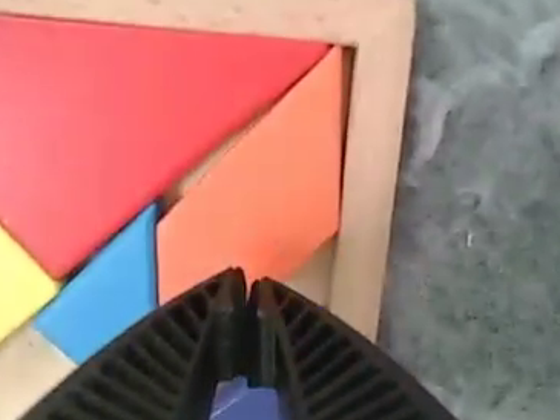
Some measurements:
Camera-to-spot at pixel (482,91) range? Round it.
14 cm
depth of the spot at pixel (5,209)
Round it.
14 cm
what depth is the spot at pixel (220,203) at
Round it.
14 cm
